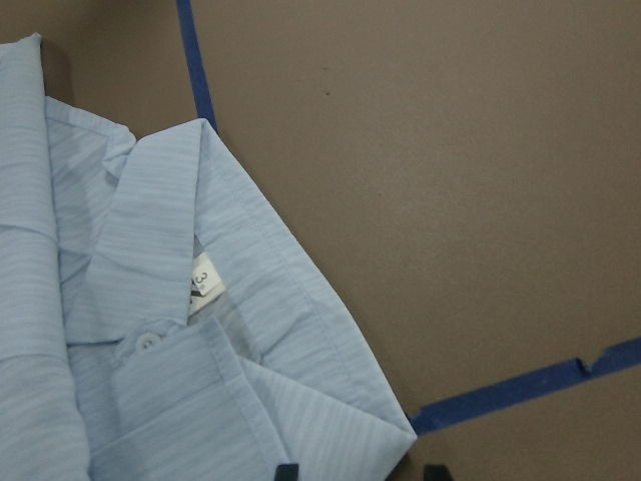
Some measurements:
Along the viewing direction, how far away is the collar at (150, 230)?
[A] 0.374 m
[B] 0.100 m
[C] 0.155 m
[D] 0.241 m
D
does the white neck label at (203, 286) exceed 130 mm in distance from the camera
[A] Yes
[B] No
A
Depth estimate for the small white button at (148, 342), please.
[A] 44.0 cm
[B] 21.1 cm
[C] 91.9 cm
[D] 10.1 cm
B
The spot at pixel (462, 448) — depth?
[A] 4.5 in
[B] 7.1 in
B
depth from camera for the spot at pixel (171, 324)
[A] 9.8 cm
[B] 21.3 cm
B
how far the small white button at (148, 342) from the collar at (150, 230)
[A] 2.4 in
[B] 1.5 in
A
